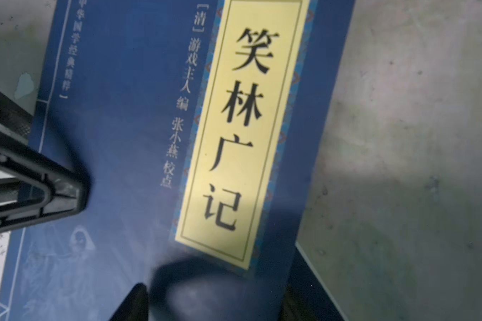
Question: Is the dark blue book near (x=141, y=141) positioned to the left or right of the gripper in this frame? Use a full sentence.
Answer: From the hand's current position, the dark blue book near (x=141, y=141) is to the left.

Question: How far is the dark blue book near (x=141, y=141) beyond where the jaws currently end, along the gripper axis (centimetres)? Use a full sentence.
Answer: In the pointing direction, the distance still to close between the jaws and the dark blue book near (x=141, y=141) is 3.4 centimetres.

